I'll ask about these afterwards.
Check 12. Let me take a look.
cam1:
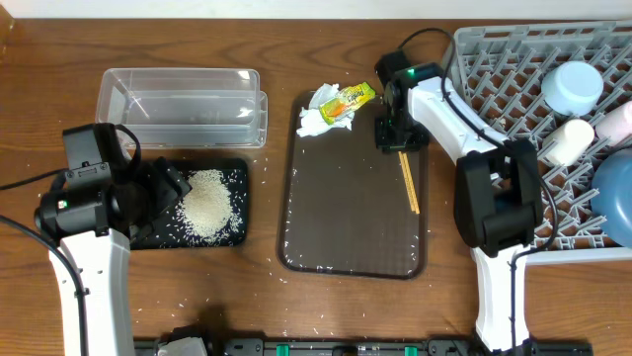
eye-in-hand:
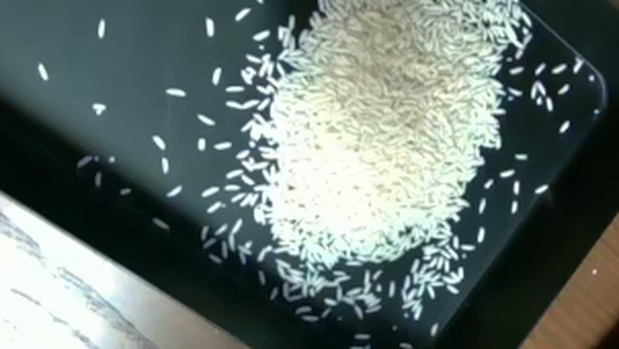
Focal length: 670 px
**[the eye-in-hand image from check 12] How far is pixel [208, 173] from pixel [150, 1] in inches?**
2.8 inches.

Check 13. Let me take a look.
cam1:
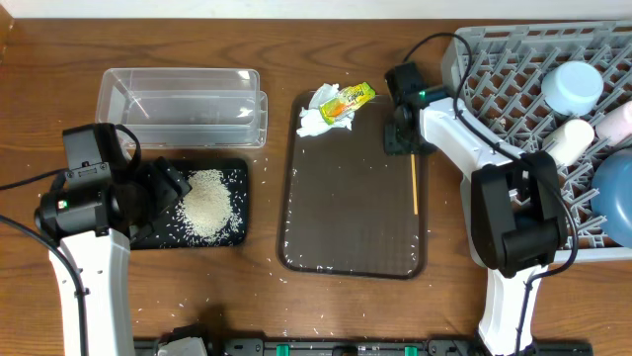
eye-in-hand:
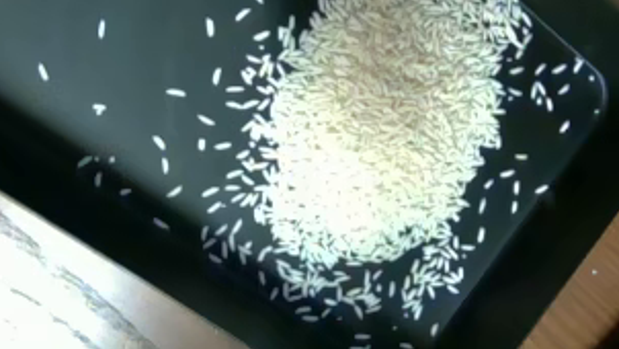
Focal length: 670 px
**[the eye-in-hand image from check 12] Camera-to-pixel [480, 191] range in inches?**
11.5 inches.

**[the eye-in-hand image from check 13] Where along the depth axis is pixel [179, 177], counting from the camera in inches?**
10.8 inches.

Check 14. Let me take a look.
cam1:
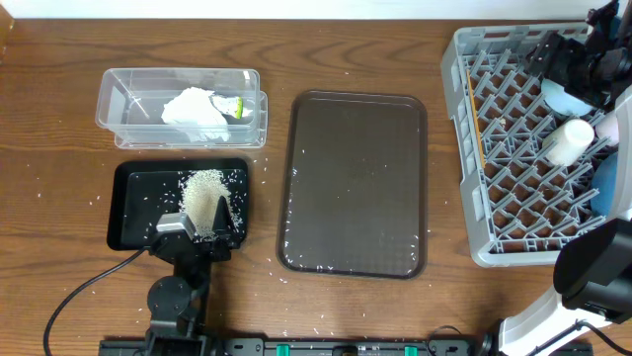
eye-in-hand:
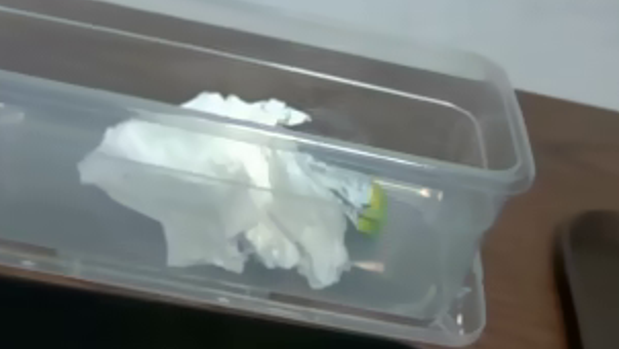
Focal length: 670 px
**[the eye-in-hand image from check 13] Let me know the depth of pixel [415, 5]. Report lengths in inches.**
10.8 inches.

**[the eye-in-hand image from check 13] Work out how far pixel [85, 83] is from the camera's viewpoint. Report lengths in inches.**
10.4 inches.

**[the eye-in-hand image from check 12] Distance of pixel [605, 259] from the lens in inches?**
12.2 inches.

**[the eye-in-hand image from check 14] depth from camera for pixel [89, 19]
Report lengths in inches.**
15.6 inches.

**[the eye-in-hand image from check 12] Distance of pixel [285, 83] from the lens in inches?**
10.8 inches.

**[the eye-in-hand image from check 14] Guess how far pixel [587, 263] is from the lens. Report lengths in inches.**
15.8 inches.

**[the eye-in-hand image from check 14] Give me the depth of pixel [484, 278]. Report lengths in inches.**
15.0 inches.

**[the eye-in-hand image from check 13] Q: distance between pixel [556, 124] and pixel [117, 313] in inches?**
8.1 inches.

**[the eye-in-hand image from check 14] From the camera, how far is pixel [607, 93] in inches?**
23.8 inches.

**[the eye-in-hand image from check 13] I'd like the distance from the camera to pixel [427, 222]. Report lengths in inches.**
11.5 inches.

